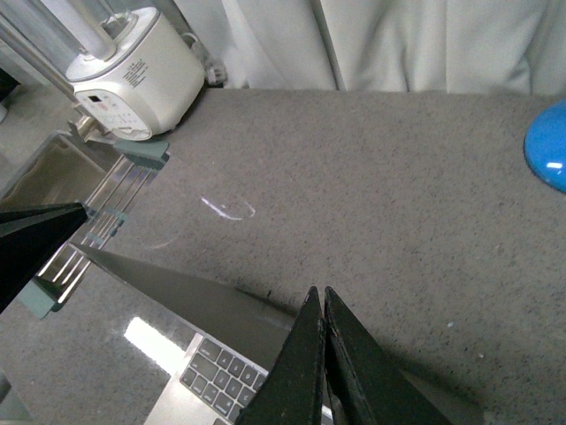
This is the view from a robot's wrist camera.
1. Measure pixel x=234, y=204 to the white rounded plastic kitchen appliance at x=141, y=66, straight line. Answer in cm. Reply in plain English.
Somewhere around 31.4 cm.
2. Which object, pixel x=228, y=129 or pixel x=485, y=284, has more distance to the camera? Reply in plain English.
pixel x=228, y=129
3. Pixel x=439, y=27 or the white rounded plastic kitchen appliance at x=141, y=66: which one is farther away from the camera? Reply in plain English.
That would be the white rounded plastic kitchen appliance at x=141, y=66.
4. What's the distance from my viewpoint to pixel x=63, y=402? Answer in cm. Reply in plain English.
Roughly 47.3 cm from the viewpoint.
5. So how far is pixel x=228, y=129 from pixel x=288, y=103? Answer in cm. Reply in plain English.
Approximately 12.3 cm.
